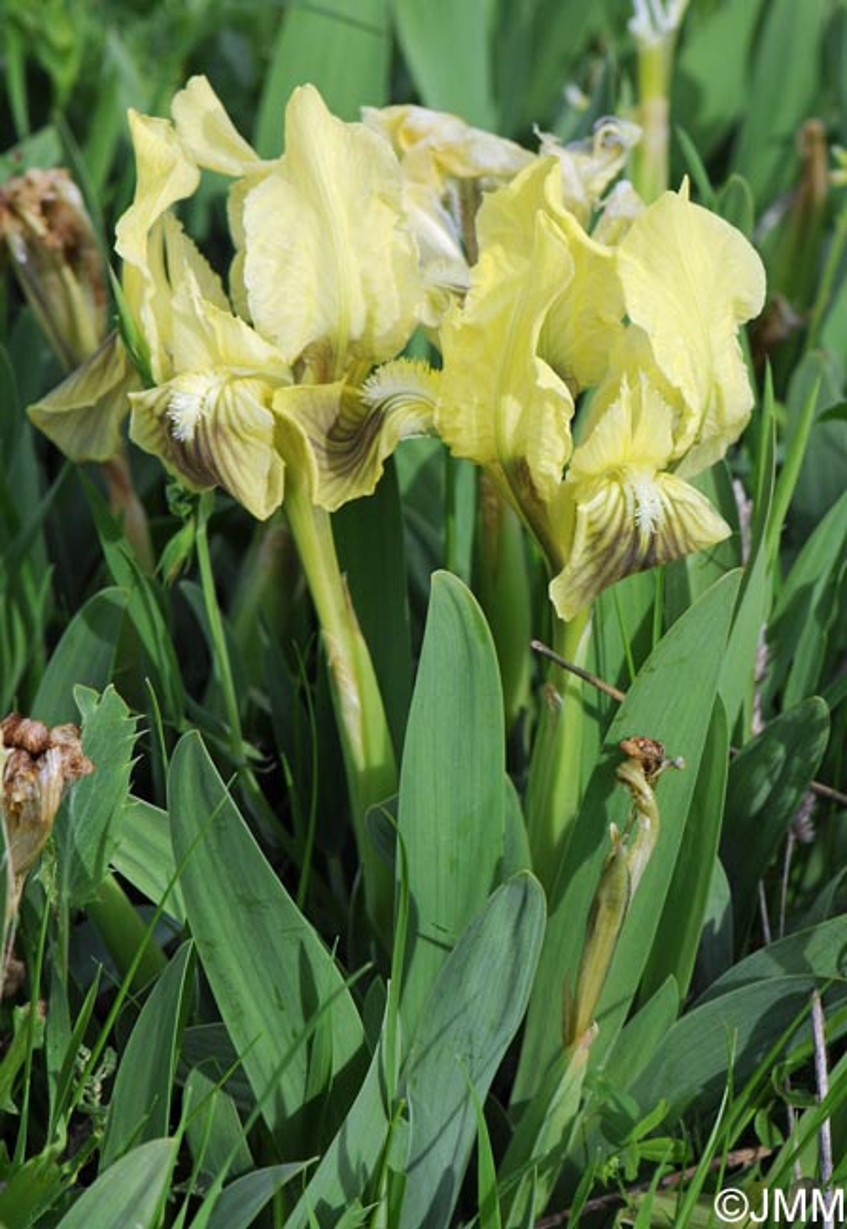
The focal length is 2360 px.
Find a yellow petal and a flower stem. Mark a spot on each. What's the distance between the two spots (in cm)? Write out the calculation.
Yellow petal: pixel (509, 358), depth ≈ 33.1 cm
Flower stem: pixel (350, 691), depth ≈ 36.3 cm
Gap across the image ≈ 5.3 cm
Depth gap = 36.3 - 33.1 = 3.2 cm
Distance = √(gap across the image² + depth gap²) = √(5.3² + 3.2²) = 6.2 cm
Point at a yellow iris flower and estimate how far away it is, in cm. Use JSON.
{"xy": [605, 348], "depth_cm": 33.9}
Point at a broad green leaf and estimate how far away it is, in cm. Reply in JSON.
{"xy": [611, 804], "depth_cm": 33.8}
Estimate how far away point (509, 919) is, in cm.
32.0
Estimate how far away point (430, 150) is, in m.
0.40
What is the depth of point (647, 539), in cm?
32.6
